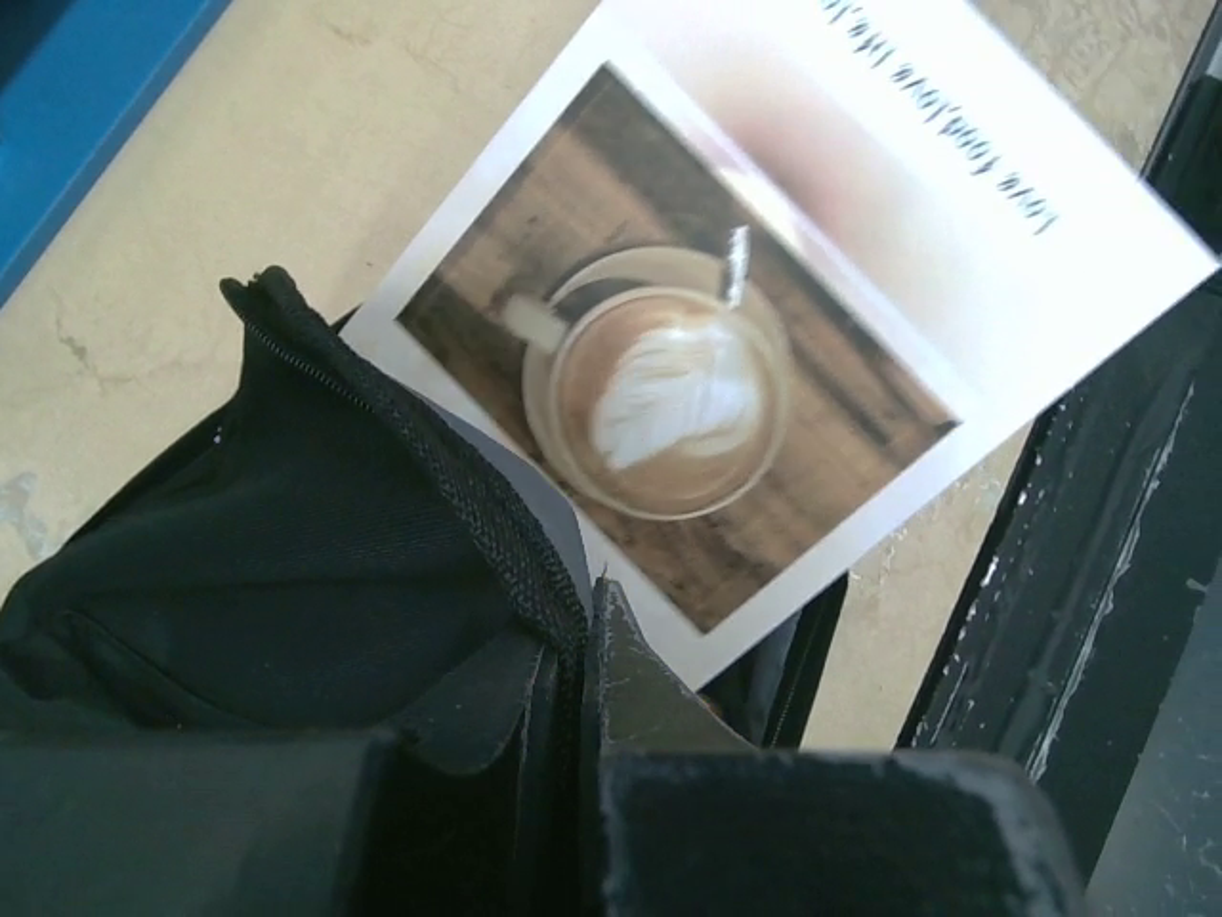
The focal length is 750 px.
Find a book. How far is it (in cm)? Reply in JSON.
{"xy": [778, 253], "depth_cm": 19.5}
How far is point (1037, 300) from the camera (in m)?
0.18
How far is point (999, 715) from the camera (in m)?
0.38
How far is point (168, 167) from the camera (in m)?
0.40
